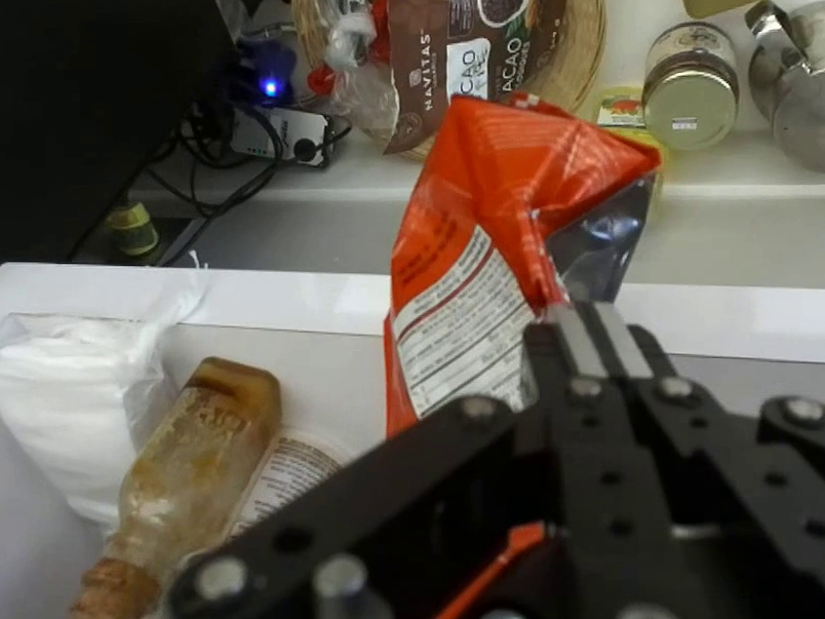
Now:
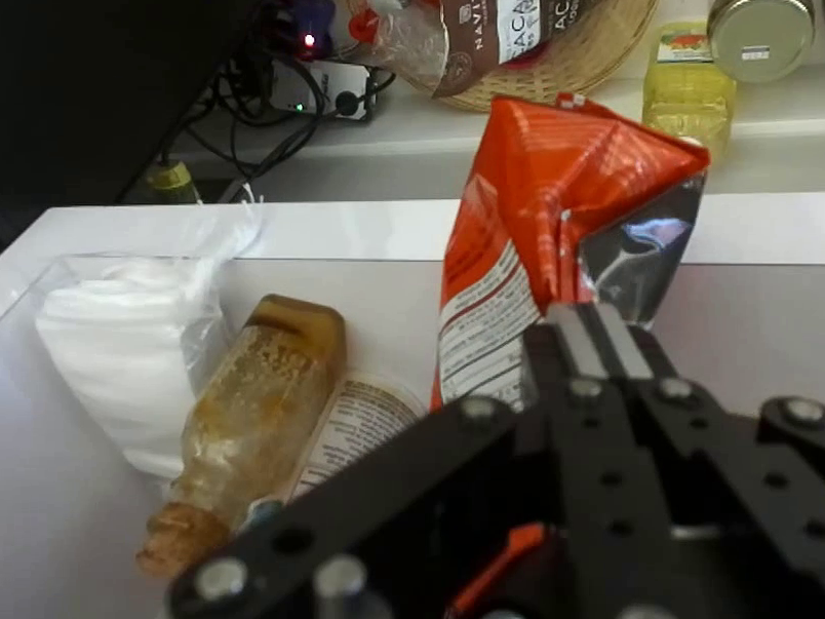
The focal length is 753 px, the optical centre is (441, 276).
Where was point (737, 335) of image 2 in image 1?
hidden
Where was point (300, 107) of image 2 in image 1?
[259, 151]
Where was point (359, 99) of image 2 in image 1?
[317, 147]
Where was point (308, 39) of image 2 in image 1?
[269, 87]
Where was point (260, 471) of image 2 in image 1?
[191, 528]
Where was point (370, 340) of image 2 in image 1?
[304, 399]
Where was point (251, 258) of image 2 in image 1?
[194, 323]
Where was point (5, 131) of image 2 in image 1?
out of view
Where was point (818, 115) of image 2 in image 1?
[744, 181]
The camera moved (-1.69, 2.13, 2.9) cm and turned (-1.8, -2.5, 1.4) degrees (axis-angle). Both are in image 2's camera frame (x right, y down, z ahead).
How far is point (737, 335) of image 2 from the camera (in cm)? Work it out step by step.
In image 1: hidden, so can't triangulate
Estimated depth ≈ 26.7 cm
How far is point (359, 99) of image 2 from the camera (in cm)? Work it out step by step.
In image 1: (317, 147)
Lens distortion: small
Corrected for the turn = (317, 147) rotated by (1.8, 2.5, -1.4) degrees = (347, 126)
Shift in y = 126 - 99 = 27 px
Pixels from centre = 126 - 276 = -150 px
Depth = (focal length × move down - pixels from centre × move ahead) / shift = (753 × 2.13 - (-150) × 2.9) / 27 = (1603.89 - (-435)) / 27 = 2038.89 / 27 = 75.5 cm
